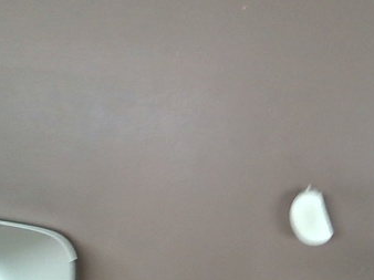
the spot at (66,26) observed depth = 60.3 cm
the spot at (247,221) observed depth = 55.1 cm
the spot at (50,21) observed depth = 60.8 cm
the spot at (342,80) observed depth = 53.2 cm
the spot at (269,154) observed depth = 54.8 cm
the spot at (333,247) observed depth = 53.0 cm
